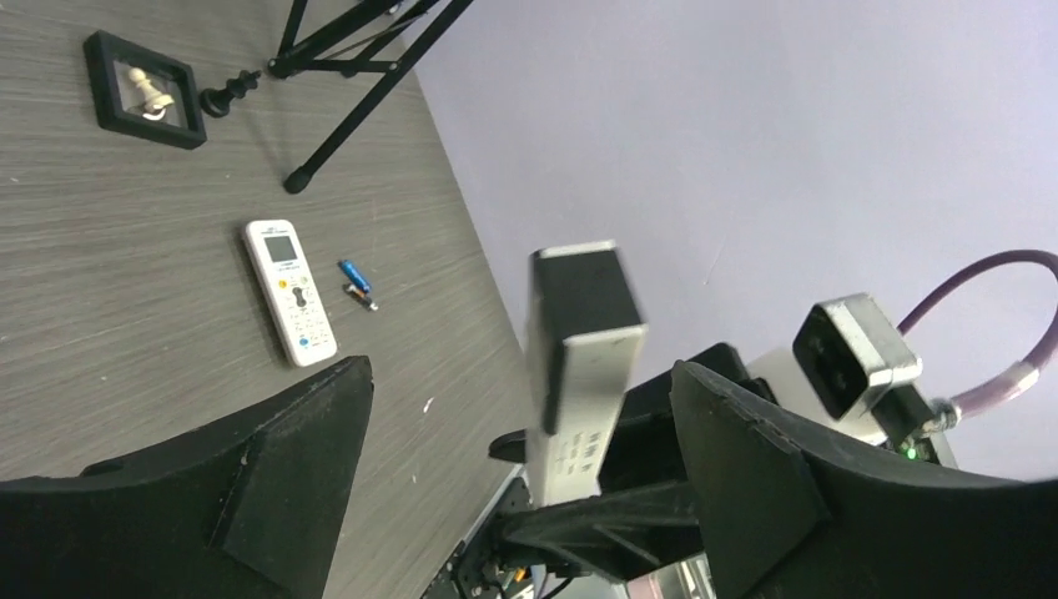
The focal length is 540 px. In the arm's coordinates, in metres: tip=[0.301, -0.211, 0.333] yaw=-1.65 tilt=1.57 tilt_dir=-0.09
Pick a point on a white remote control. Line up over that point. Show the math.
White remote control: pixel (298, 315)
Spot straight below the gripper: (517, 367)
Offset right in the picture ≈ 0.108 m, after correcting for the viewing angle (in raw pixels, the point is left of the landing spot)
Offset up in the picture ≈ 0.208 m
Picture right, in the arm's axes = (cos(yaw), sin(yaw)) = (cos(-1.65), sin(-1.65)) = (-0.079, -0.997)
Picture up, in the arm's axes = (-sin(yaw), cos(yaw)) = (0.997, -0.079)
Move = offset right × picture right + offset up × picture up = 0.108 × (-0.079, -0.997) + 0.208 × (0.997, -0.079) = (0.199, -0.124) m
Goal = tip + move = (0.301, -0.211) + (0.199, -0.124) = (0.500, -0.335) m
Distance to move = √(0.199² + (-0.124)²) = 0.234 m
Lined up before moving (within 0.02 m)? 0.234 ≥ 0.02, so no
